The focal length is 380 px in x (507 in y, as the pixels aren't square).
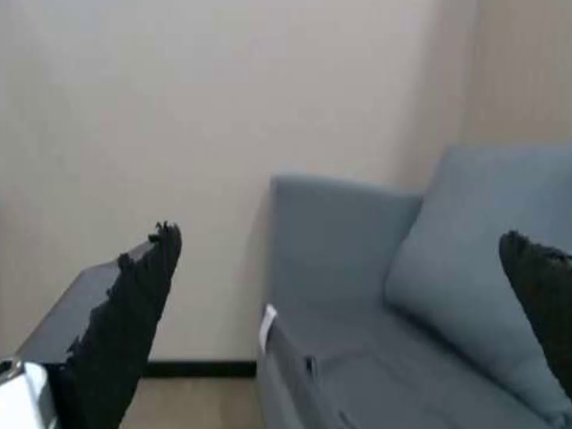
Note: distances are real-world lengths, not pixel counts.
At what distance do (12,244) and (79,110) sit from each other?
0.36m

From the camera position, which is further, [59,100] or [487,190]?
[59,100]

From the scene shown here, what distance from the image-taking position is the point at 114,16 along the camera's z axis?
3.979 ft

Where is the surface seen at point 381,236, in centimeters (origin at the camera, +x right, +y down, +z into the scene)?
(32.3, 5.5, 126.6)

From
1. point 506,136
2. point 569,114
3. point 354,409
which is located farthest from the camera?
point 506,136

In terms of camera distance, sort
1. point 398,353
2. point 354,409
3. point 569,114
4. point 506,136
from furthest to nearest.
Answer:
point 506,136, point 569,114, point 398,353, point 354,409

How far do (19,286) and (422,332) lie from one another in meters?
1.20

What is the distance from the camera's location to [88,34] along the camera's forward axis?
3.939 ft

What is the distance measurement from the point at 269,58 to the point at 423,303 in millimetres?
789

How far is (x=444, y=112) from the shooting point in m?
1.49

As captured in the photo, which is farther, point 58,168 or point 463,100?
point 463,100

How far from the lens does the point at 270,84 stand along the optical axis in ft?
4.38

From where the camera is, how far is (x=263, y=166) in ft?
4.43

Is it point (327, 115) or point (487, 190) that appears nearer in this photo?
point (487, 190)

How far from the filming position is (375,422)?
58.7 cm

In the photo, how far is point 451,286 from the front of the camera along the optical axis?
3.060 feet

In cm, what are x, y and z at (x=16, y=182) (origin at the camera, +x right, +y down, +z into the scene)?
(-80.2, -6.9, 118.0)

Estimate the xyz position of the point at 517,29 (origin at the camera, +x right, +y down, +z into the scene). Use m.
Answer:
(0.792, -0.474, 1.277)

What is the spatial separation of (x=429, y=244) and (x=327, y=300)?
0.35 m

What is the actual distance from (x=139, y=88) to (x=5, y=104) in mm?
369

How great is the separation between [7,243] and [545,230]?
1450mm

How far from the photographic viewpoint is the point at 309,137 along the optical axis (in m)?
1.38

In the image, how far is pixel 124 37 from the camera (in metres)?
1.22
